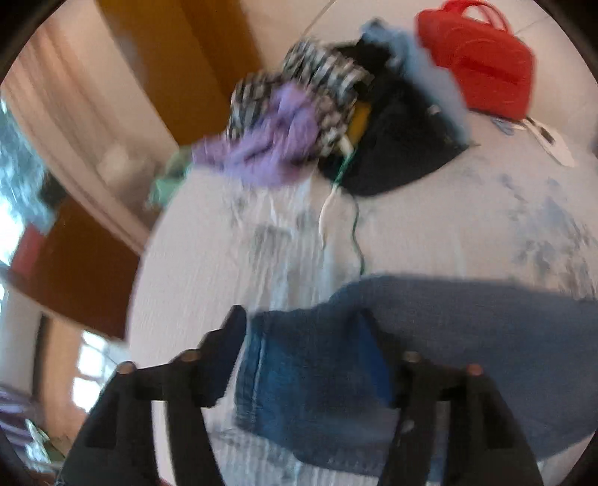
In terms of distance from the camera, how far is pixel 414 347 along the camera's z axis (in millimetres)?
175

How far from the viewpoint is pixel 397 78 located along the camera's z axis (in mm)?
219

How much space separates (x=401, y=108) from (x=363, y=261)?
20.8 centimetres

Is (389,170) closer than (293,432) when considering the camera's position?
No

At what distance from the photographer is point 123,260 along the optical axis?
1.160 m

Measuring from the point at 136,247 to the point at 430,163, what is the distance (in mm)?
1517

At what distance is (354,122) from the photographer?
25.8 cm

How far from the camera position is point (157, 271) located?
31.0cm

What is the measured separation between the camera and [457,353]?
158 mm

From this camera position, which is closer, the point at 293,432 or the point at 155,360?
the point at 293,432

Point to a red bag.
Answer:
[482, 71]

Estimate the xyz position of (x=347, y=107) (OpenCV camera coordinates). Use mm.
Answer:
(63, -183, 244)

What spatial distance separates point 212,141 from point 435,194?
0.395 m

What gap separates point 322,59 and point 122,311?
66.21 inches

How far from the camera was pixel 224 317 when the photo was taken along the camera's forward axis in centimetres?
24.7

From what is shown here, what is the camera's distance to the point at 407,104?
0.235m

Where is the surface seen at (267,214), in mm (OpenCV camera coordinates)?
(-41, -53, 308)
